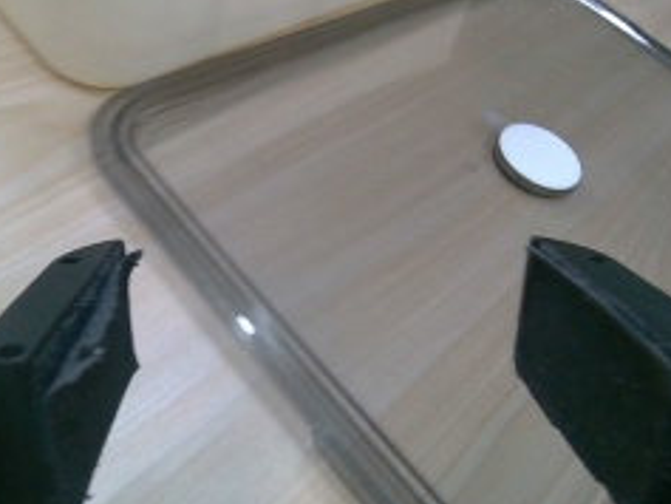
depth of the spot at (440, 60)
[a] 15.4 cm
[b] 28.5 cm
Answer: b
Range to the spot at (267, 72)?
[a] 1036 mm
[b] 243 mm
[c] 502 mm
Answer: b
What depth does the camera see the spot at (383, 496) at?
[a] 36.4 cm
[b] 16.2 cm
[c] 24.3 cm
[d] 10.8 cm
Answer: b
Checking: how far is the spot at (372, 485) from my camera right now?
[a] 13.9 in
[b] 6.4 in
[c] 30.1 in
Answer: b
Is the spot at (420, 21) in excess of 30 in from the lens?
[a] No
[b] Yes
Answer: a
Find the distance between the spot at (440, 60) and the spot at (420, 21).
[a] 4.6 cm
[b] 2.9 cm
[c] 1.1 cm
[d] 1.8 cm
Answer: b
